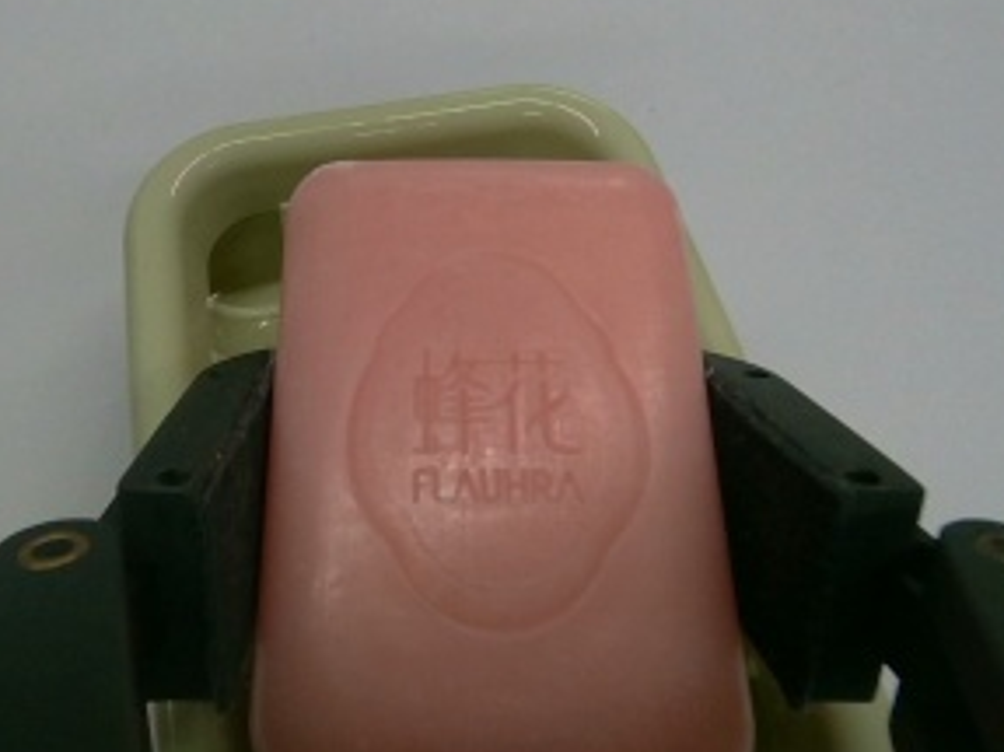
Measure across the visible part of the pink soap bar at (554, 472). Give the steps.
True span ≈ 4.4 cm
Opposite edges: (271, 472), (711, 472)
Span in pixels = 711 − 271 = 440 px
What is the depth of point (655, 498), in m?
0.072
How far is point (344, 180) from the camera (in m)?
0.084
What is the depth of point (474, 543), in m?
0.070
